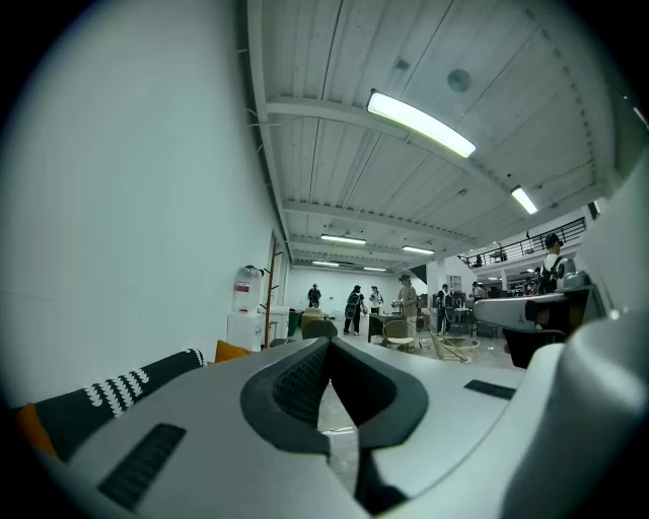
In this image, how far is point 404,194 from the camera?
251.8 centimetres

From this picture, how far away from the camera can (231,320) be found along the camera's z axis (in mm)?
1354

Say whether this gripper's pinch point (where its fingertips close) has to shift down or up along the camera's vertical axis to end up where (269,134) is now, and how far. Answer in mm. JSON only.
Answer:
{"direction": "up", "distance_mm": 1496}

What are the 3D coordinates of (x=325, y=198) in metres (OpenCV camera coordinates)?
(-0.040, -1.271, 2.888)

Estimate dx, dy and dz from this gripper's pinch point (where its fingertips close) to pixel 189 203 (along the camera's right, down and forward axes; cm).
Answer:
(-88.2, -42.9, 63.1)

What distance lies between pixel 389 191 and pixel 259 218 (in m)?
2.28

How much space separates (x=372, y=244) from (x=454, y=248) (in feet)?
9.16

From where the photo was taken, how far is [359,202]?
9.592 feet

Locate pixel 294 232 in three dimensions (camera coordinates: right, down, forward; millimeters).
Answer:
(-995, -912, 4583)

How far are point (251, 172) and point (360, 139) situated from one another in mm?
1423

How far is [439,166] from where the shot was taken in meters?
1.75

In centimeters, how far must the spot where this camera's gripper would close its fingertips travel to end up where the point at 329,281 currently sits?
512.7

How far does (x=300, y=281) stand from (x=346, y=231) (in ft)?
7.39

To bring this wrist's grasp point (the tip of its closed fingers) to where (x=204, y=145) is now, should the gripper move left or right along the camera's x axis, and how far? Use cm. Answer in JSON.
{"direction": "left", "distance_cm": 84.7}

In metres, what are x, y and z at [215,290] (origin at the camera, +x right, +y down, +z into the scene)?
(-0.973, 0.246, 1.153)

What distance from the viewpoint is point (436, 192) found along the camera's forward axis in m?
2.29

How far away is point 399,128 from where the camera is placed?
120.8cm

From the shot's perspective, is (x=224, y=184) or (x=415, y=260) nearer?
(x=224, y=184)

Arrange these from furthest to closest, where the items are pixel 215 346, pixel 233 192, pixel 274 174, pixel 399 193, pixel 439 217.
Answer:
pixel 439 217 → pixel 399 193 → pixel 274 174 → pixel 233 192 → pixel 215 346

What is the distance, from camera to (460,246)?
4.03 meters

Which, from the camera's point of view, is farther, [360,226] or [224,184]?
[360,226]

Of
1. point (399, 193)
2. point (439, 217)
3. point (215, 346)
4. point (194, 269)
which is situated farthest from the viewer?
point (439, 217)

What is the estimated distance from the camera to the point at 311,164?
2.07 metres

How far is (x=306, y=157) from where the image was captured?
76.65 inches

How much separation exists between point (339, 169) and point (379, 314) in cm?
299.3

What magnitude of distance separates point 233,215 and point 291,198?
5.790ft

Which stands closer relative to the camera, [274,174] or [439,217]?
[274,174]
